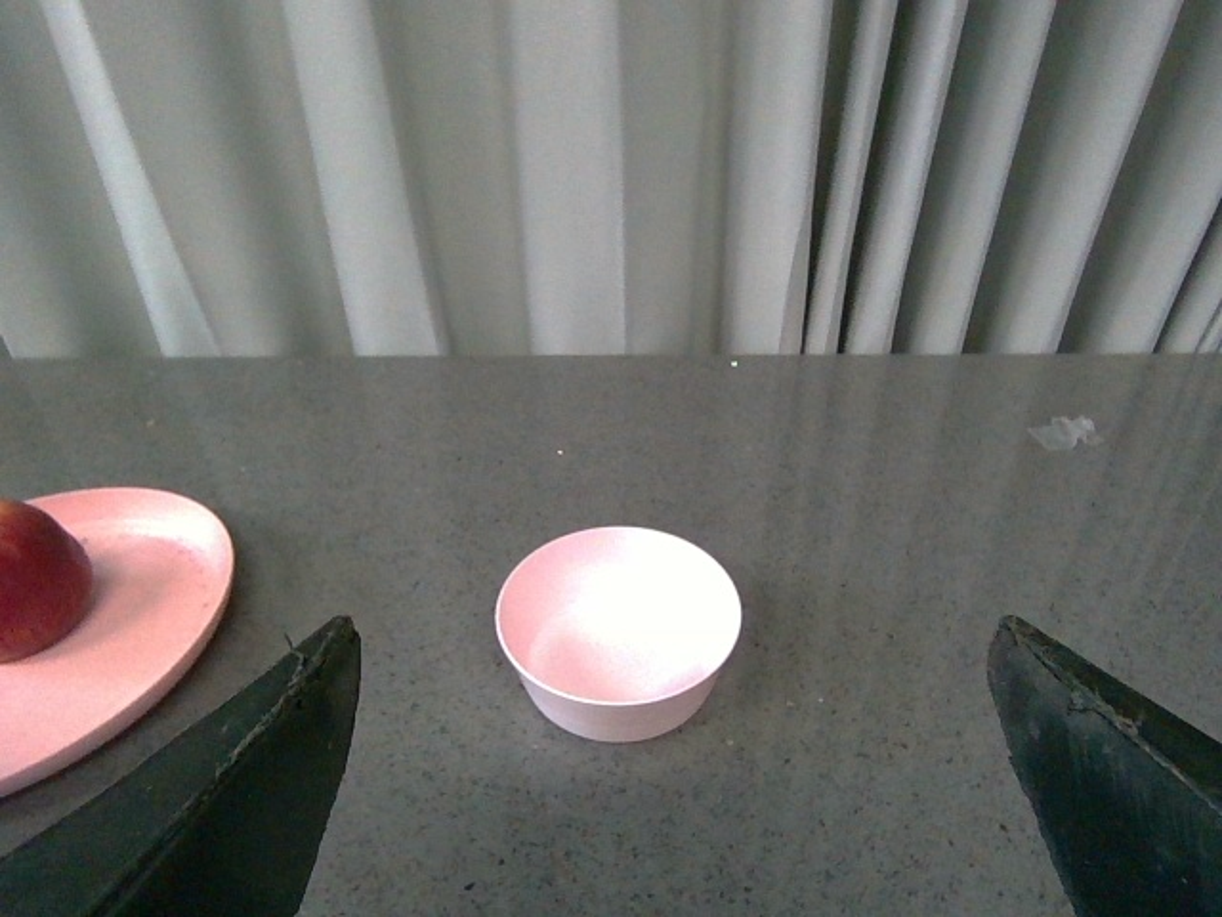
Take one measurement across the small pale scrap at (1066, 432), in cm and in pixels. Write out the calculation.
Actual size: about 5.6 cm
Edge pixels: (1028, 432), (1096, 432)
Apparent size = 1096 - 1028 = 68 px
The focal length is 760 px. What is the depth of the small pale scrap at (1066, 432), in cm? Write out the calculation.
Distance = focal length * actual size / apparent size = 760 * 5.6 / 68 = 62.6 cm
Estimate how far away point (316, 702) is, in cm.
8.5
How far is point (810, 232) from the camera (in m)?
0.646
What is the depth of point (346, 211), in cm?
65.1
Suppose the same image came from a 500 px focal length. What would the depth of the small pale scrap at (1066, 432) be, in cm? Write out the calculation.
Distance = focal length * actual size / apparent size = 500 * 5.6 / 68 = 41.2 cm
